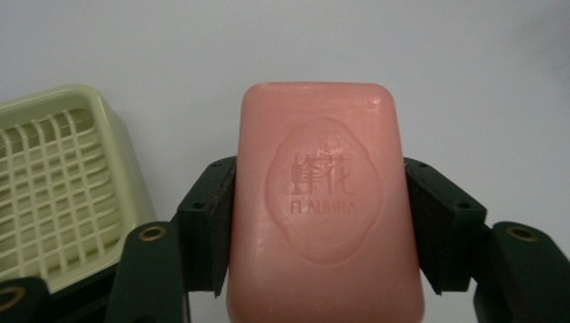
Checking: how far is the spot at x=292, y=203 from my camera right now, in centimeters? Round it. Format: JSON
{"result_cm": 8}

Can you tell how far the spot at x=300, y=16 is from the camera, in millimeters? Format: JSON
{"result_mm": 274}

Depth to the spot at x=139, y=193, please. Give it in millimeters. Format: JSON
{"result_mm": 160}

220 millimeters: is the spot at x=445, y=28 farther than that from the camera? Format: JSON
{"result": true}

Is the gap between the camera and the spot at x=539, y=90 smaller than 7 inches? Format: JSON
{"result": false}

